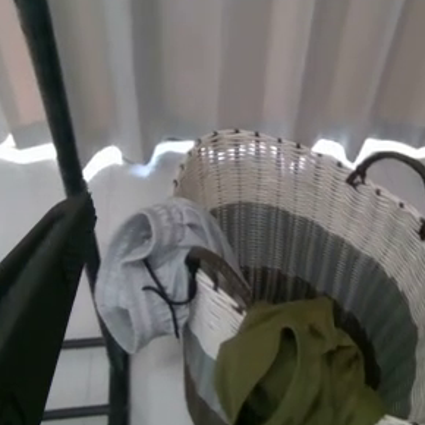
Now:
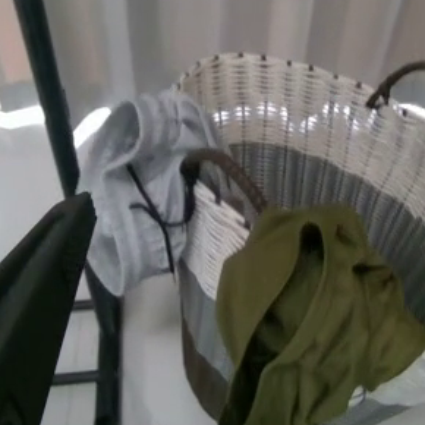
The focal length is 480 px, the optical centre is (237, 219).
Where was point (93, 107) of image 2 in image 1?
[101, 146]
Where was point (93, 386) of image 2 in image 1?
[104, 419]
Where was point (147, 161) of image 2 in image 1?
[157, 254]
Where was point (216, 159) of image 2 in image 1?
[214, 259]
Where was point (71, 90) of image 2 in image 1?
[81, 133]
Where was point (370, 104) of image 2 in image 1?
[349, 181]
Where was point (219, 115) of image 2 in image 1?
[217, 181]
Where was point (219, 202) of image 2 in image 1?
[216, 289]
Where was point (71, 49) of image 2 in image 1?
[81, 97]
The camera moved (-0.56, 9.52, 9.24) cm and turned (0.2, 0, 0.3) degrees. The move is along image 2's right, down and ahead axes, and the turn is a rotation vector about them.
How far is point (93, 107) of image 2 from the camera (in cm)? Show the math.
In image 1: (101, 146)
Lens distortion: small
With the camera's turn undone = (101, 146) rotated by (-0.2, 0, -0.3) degrees = (101, 148)
Shift in y = 148 - 107 = 41 px
Pixels from centre = 148 - 219 = -71 px
Depth = (focal length * move down - pixels from centre * move ahead) / shift = (480 * 9.52 - (-71) * 9.24) / 41 = (4569.6 - (-656.04)) / 41 = 5225.64 / 41 = 127.5 cm
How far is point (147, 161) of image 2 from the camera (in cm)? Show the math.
In image 1: (157, 254)
Lens distortion: small
With the camera's turn undone = (157, 254) rotated by (-0.2, 0, -0.3) degrees = (157, 256)
Shift in y = 256 - 161 = 95 px
Pixels from centre = 256 - 219 = 37 px
Depth = (focal length * move down - pixels from centre * move ahead) / shift = (480 * 9.52 - 37 * 9.24) / 95 = (4569.6 - 341.88) / 95 = 4227.72 / 95 = 44.5 cm
